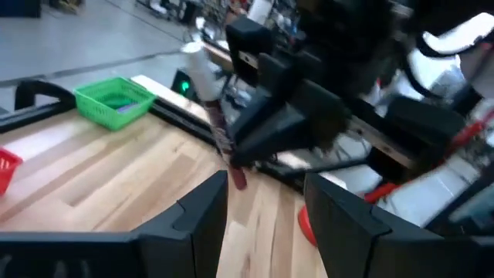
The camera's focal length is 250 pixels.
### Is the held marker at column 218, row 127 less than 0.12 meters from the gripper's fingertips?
yep

